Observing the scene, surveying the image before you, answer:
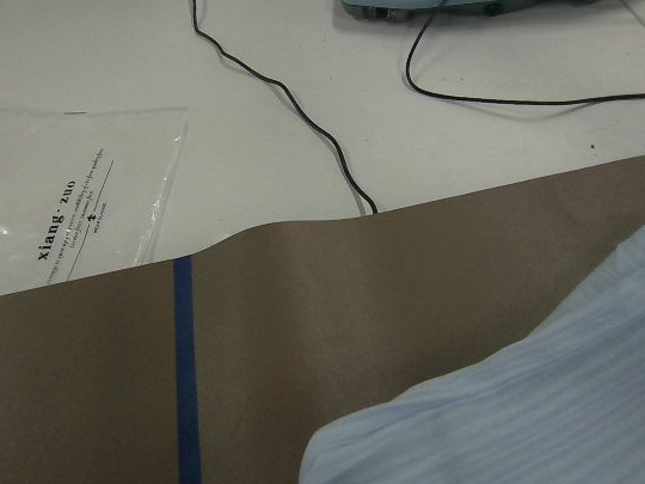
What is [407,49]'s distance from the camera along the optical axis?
1.787 feet

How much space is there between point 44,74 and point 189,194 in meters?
0.28

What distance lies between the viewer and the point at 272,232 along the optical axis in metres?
0.29

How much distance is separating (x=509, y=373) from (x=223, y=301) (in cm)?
13.8

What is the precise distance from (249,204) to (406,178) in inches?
5.13

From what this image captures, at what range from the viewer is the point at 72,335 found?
11.08 inches

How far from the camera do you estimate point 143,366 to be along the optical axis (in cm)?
26.6

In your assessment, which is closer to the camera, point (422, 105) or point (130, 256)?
point (130, 256)

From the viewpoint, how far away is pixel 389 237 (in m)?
0.29

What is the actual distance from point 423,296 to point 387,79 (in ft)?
1.02

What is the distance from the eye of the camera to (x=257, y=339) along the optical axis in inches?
10.48

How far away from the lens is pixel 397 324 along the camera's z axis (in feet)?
0.86

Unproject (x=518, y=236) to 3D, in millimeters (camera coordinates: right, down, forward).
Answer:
(98, -3, 282)

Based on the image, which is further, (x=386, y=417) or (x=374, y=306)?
(x=374, y=306)

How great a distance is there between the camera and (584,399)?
22.2 cm

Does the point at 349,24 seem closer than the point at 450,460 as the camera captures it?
No

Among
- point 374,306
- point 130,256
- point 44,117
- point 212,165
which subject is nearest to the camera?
point 374,306

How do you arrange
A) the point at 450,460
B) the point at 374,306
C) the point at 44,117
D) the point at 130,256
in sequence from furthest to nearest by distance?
the point at 44,117
the point at 130,256
the point at 374,306
the point at 450,460

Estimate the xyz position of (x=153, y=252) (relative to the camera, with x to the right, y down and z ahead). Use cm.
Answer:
(-13.4, 0.9, 43.6)

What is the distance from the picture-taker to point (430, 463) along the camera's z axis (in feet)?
0.69

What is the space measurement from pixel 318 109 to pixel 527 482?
1.243 ft

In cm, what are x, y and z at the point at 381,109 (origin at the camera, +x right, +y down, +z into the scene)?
(5.3, -11.9, 50.1)
